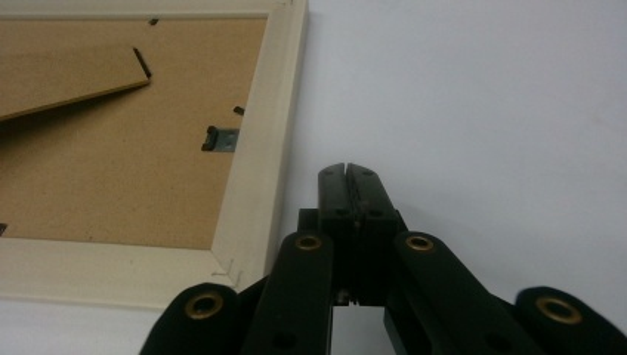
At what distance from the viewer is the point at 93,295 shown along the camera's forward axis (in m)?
0.128

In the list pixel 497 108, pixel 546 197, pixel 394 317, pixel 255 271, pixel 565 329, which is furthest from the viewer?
pixel 497 108

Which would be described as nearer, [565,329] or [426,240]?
[565,329]

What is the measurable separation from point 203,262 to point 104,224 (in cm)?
6.0

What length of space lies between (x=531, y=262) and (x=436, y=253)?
100 mm

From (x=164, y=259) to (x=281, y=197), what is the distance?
0.189 feet

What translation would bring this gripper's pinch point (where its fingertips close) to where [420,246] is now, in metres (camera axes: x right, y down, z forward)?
(0.016, 0.009, -0.039)

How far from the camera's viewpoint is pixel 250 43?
8.15 inches

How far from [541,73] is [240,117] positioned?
18.2 cm

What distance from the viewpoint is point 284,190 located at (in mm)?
162

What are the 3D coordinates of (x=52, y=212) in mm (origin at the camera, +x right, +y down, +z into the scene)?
(-127, 17, 156)

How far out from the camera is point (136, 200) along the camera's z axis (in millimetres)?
157

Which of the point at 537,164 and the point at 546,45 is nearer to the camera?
the point at 537,164

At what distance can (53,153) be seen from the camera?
0.174m

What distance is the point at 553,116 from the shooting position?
0.177 metres

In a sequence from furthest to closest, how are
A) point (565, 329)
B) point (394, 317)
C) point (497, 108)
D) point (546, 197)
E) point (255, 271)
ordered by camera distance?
point (497, 108), point (546, 197), point (255, 271), point (394, 317), point (565, 329)

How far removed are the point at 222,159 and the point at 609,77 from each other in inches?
8.97

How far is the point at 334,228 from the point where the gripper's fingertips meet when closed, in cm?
3.5

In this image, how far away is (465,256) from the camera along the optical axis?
14.2 cm

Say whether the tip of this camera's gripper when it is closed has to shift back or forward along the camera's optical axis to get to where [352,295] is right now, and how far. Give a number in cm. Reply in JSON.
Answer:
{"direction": "back", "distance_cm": 3.1}

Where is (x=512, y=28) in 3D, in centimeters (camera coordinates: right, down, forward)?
(13.4, -10.0, 21.5)

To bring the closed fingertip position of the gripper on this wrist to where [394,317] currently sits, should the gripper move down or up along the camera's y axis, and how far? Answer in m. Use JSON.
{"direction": "down", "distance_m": 0.026}

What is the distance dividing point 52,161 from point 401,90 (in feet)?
0.653

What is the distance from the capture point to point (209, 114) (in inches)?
7.12

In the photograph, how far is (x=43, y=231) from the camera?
0.151 m

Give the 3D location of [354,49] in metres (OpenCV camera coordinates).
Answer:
(0.027, -0.085, 0.213)
